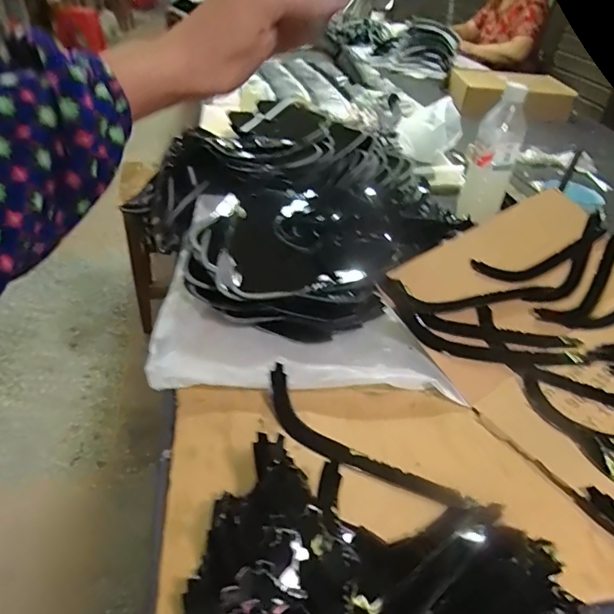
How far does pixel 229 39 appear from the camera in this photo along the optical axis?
0.306m

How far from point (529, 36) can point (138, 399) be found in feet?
8.064

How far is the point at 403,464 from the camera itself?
0.422 m

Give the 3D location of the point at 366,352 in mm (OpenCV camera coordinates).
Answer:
(68, 52, 530)

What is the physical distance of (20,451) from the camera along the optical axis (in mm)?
1310

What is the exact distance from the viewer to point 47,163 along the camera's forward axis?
0.231 meters

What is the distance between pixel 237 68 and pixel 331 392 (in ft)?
0.987

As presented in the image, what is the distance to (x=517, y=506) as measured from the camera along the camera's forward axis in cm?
39.1

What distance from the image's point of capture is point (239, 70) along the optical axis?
1.052 feet

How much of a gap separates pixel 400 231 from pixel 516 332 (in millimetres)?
228

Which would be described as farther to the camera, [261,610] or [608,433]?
[608,433]

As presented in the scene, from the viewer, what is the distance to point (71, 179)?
0.793 ft

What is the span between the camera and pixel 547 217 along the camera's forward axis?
0.637m

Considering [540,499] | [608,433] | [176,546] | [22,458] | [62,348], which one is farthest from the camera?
[62,348]

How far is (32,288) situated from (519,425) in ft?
6.517

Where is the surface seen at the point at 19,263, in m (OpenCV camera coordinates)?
(-0.147, -0.022, 0.237)

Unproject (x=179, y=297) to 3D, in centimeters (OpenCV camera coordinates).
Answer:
(-15.0, -1.1, 54.8)

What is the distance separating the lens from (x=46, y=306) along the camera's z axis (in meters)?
1.880

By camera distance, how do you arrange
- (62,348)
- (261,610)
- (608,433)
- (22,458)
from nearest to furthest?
(261,610) → (608,433) → (22,458) → (62,348)

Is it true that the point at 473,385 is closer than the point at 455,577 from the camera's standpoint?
No

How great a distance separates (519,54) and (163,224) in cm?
236.1

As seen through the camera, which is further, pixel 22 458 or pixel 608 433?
pixel 22 458

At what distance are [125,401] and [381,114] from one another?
3.676 feet
